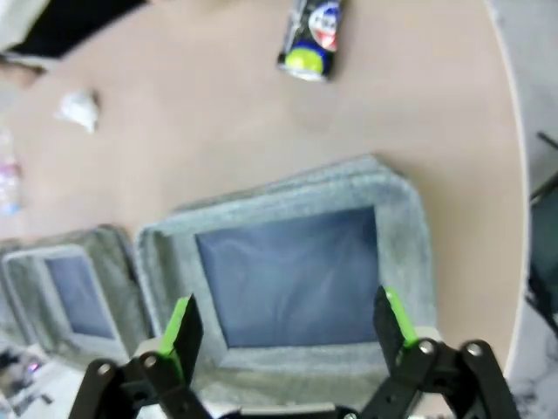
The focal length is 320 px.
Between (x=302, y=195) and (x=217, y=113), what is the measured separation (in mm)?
152

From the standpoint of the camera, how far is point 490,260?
0.906 feet

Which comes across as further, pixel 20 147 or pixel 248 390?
pixel 20 147

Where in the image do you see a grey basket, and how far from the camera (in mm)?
(401, 218), 235 mm

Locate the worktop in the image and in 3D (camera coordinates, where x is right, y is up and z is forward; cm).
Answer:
(218, 113), at (-6.4, 11.2, 33.1)

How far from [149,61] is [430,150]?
337 mm

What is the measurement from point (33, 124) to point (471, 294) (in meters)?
0.70

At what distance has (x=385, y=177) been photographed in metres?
0.22

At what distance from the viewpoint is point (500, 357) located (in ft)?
0.95

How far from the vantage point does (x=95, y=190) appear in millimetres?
409

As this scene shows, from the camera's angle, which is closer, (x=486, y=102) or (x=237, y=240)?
(x=486, y=102)

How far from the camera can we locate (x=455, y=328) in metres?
0.30

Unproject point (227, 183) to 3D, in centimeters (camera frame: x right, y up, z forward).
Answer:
(-5.4, 3.5, 34.4)

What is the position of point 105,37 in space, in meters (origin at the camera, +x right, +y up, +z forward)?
(-0.242, 0.252, 0.355)

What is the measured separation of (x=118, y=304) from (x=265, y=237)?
21.6 cm

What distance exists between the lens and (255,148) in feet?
1.07

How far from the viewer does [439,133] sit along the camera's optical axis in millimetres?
270

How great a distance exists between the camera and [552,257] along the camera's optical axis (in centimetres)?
69.9

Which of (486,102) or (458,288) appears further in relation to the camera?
(458,288)
